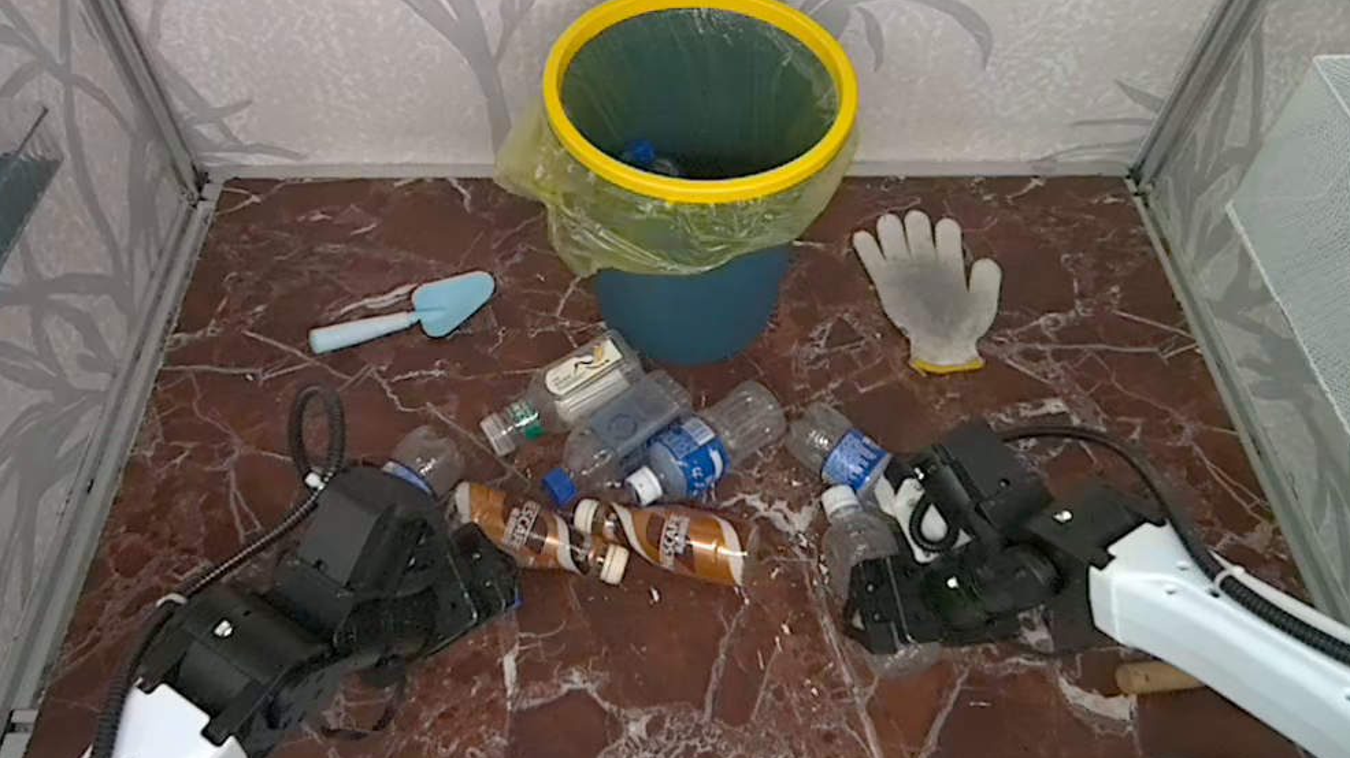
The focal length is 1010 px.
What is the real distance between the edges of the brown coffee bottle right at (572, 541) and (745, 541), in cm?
15.5
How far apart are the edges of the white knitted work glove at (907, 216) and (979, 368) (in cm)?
20.5
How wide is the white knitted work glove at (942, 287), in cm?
14.3
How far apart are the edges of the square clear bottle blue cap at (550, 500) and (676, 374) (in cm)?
17.0
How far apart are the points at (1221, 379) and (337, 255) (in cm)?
99.6
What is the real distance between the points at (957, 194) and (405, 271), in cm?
66.5
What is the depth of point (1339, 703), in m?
0.47
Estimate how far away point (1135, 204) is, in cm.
124.4
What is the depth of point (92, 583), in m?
0.92
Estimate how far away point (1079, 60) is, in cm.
117.5
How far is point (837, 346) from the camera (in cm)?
108.1
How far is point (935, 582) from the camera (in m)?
0.74
